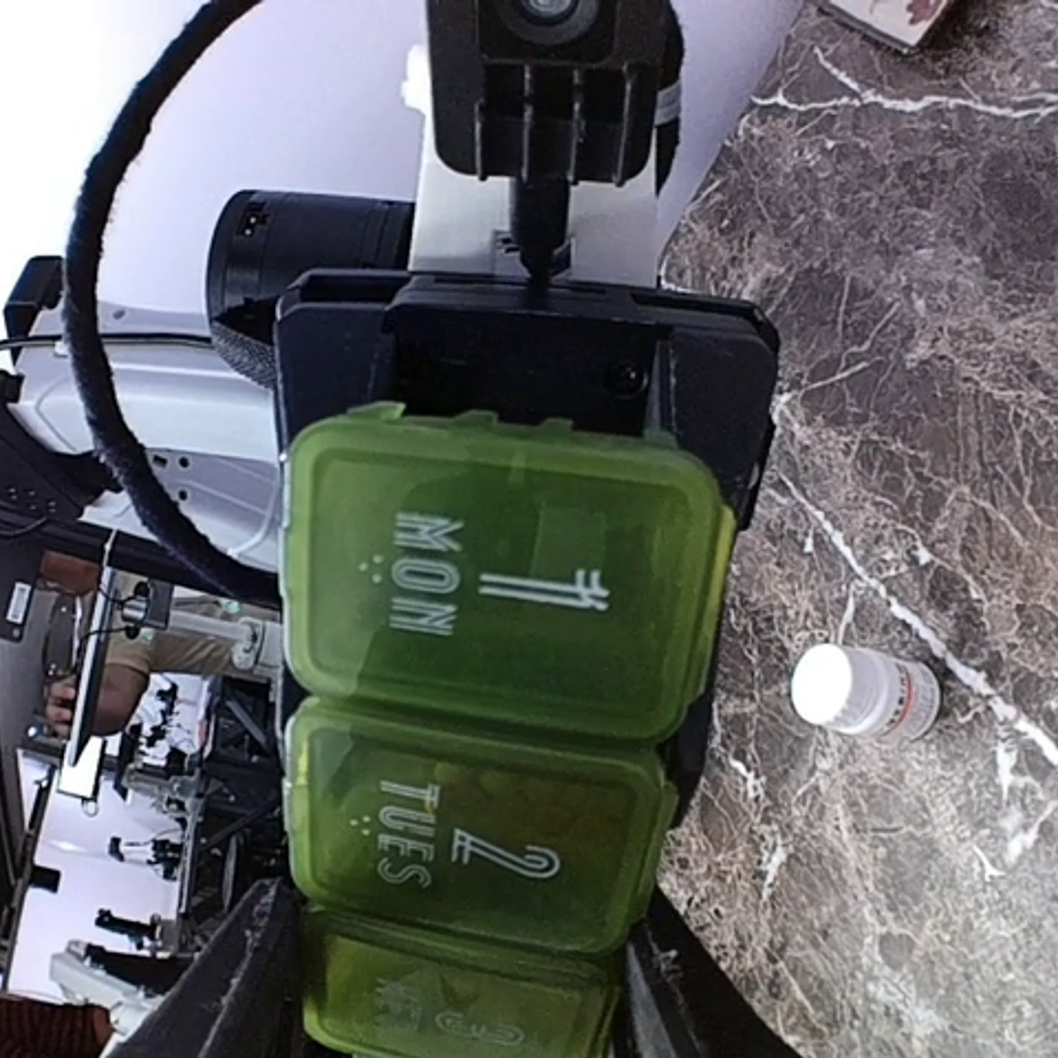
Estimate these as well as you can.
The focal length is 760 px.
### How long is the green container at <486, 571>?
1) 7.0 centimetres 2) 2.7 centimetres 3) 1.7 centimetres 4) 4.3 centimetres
4)

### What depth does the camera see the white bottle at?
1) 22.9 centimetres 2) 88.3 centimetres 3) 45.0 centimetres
1)

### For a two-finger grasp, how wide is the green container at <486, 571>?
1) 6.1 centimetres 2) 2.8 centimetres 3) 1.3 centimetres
2)

